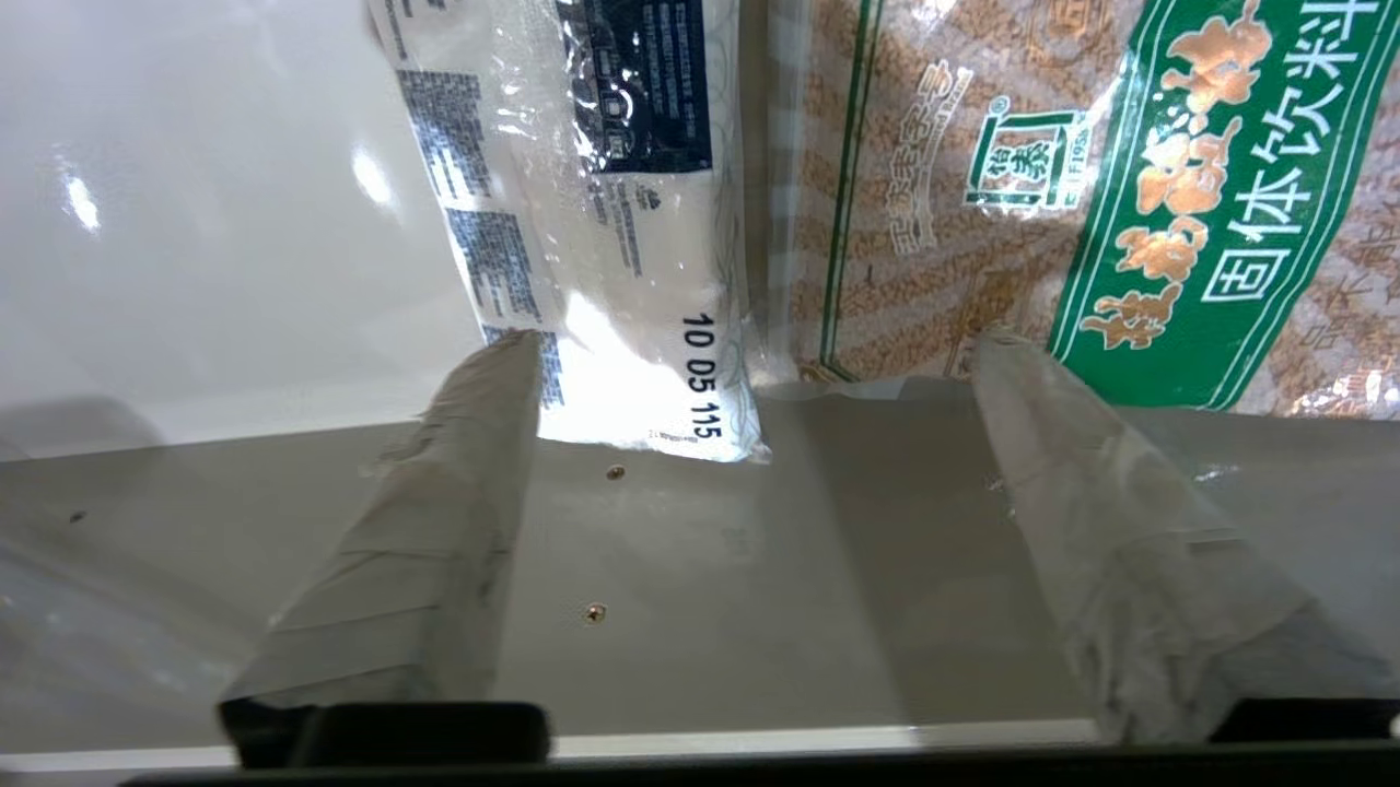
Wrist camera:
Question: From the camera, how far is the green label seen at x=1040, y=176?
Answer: I'd say 198 mm.

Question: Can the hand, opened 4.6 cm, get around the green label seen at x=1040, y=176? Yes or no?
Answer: Yes

